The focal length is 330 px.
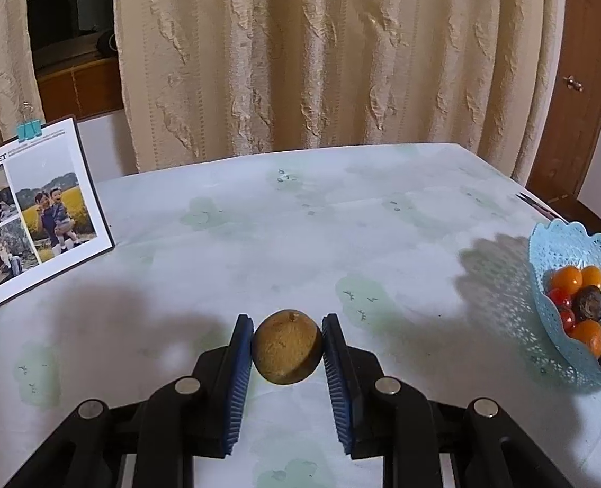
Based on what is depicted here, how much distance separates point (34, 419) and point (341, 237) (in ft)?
1.045

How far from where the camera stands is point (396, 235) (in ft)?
1.092

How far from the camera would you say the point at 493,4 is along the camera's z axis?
0.553 m

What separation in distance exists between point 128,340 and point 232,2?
1.586 feet

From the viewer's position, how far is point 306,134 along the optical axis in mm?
610

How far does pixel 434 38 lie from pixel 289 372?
2.715 feet

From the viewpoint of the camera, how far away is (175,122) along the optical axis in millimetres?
564

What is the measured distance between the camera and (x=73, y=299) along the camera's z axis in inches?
9.38

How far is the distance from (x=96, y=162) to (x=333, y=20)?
0.592 m

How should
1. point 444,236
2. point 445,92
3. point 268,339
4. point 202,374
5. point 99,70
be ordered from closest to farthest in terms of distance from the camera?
point 202,374 → point 268,339 → point 444,236 → point 99,70 → point 445,92

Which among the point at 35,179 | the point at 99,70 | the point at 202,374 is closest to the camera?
the point at 202,374

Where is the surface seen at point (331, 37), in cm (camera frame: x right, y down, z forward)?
(7.1, -43.9, 59.2)

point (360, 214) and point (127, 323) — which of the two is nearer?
point (127, 323)

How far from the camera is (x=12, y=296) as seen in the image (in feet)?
0.740

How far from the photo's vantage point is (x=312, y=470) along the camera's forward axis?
0.155 m

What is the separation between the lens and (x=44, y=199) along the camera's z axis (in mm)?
236

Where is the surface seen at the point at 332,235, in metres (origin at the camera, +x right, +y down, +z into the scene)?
(0.032, -0.009, 0.326)

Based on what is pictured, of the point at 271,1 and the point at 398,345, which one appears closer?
the point at 398,345

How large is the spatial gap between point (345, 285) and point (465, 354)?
0.117 meters

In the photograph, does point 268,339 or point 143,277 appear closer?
point 268,339

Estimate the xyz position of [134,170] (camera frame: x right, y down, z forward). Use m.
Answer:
(-0.366, -0.162, 0.639)

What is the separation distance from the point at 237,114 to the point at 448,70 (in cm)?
53.5

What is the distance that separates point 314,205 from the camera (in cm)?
36.7
